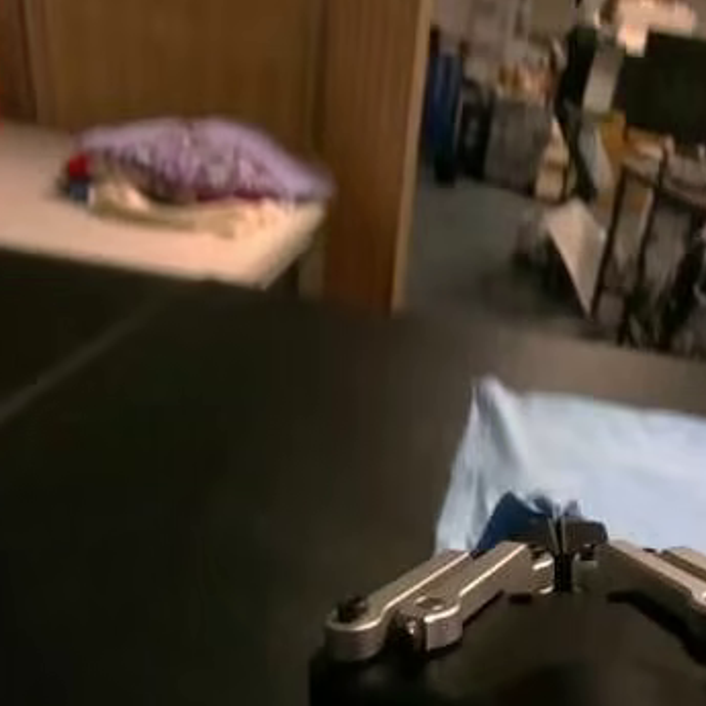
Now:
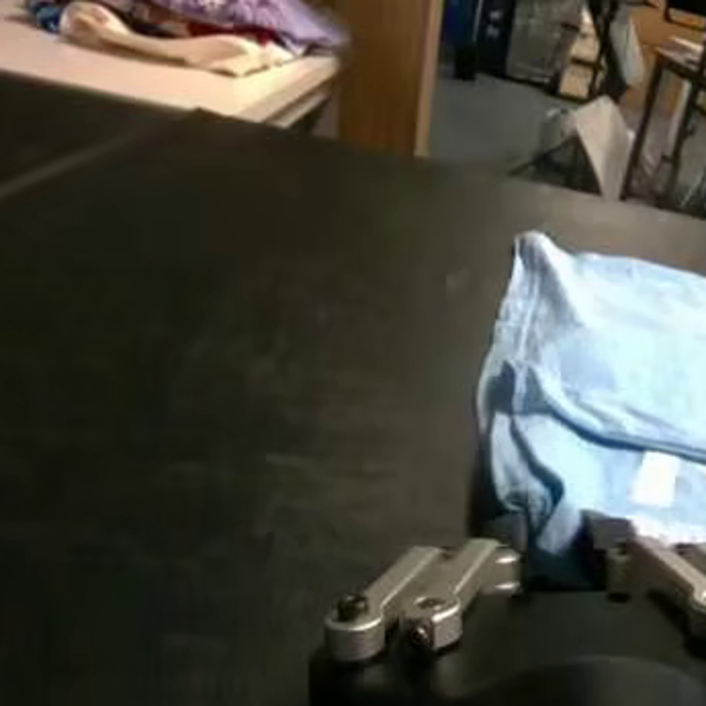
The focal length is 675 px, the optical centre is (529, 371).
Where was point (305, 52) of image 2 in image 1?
[296, 207]
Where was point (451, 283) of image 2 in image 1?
[416, 432]
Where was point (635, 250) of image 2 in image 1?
[577, 386]
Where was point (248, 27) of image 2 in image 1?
[248, 194]
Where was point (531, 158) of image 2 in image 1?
[509, 257]
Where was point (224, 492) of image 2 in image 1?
[241, 625]
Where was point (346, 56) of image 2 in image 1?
[332, 203]
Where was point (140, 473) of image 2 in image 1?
[180, 614]
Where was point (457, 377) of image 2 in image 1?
[422, 516]
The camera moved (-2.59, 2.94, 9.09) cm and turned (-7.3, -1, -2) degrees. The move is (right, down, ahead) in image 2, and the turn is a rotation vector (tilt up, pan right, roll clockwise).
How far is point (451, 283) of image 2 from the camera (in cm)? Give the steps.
Same point in image 1: (416, 432)
Lens distortion: small
With the camera's turn undone = (416, 432) rotated by (7.3, 1, 2) degrees = (428, 342)
Shift in y = 342 − 283 = 59 px
Pixels from centre = 342 − 371 = -29 px
Depth = (focal length × move down − pixels from centre × move ahead) ÷ shift = (675 × 2.94 − (-29) × 9.09) ÷ 59 = (1984.5 − (-263.61)) ÷ 59 = 2248.11 ÷ 59 = 38.1 cm
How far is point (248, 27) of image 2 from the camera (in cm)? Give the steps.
Same point in image 1: (248, 194)
Lens distortion: small
With the camera's turn undone = (248, 194) rotated by (7.3, 1, 2) degrees = (258, 90)
Shift in y = 90 − 27 = 63 px
Pixels from centre = 90 − 371 = -281 px
Depth = (focal length × move down − pixels from centre × move ahead) ÷ shift = (675 × 2.94 − (-281) × 9.09) ÷ 63 = (1984.5 − (-2554.29)) ÷ 63 = 4538.79 ÷ 63 = 72.0 cm
